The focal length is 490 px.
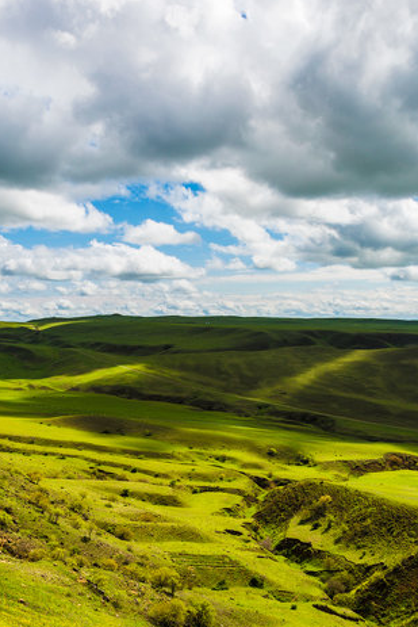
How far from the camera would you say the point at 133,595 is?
148ft

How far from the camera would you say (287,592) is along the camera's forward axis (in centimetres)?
6312

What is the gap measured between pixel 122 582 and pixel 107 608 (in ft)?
27.6

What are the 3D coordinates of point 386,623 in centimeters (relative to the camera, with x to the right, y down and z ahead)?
(2164, 3872, 5794)

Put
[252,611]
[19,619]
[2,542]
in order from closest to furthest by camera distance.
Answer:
1. [19,619]
2. [2,542]
3. [252,611]

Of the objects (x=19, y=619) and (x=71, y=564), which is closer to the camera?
(x=19, y=619)

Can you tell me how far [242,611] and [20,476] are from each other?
40999mm

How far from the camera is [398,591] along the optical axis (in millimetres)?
61932

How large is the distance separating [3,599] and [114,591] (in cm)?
1889

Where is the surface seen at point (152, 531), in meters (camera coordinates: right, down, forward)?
(-9.31, 35.89, 73.90)

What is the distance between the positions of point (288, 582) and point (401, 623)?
15425 millimetres

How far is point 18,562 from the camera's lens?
39121mm

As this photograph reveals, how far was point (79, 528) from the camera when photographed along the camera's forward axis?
57.8 metres

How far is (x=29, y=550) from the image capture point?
43.3 meters

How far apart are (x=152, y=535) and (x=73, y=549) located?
2484cm

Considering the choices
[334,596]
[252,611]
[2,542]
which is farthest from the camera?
[334,596]

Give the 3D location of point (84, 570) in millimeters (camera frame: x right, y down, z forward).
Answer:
(-12755, 26655, 45407)

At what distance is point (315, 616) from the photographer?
5528 centimetres

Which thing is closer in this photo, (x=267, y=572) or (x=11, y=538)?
(x=11, y=538)

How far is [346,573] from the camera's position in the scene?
232 feet

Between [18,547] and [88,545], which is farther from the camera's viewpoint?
[88,545]

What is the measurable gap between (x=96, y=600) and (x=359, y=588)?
43.1m

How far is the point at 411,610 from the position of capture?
57.8 m
